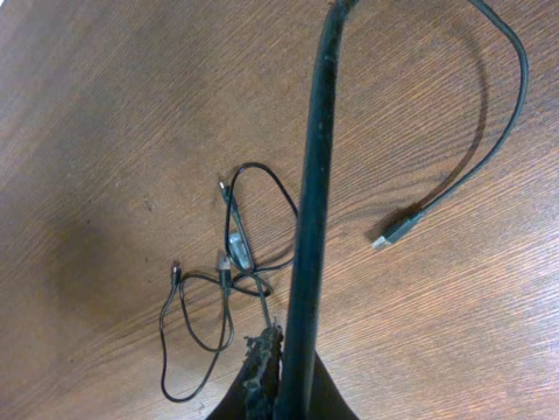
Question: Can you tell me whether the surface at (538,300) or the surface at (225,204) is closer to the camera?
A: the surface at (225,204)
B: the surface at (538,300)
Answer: B

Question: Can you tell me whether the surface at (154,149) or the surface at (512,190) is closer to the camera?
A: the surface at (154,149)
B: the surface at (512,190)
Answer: B

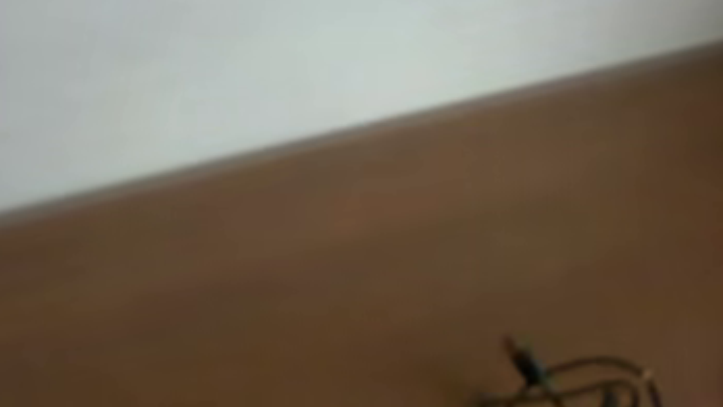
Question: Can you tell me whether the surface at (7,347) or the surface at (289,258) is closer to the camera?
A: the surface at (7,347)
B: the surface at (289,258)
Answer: A

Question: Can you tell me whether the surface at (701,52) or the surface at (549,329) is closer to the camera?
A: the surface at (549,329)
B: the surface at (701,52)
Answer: A

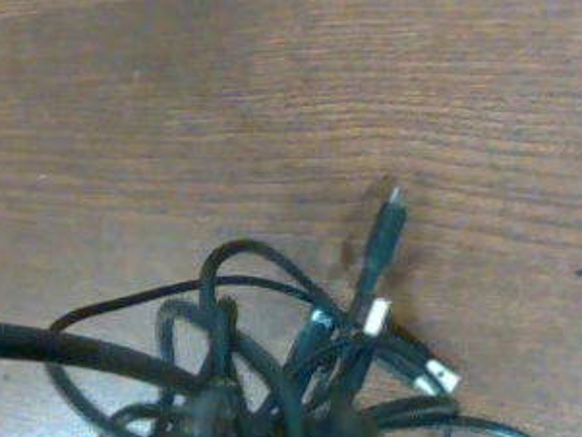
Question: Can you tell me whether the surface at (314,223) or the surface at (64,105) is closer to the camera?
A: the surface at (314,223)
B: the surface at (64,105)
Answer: A

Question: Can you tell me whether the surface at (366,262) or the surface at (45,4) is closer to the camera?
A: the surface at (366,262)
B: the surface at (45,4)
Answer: A

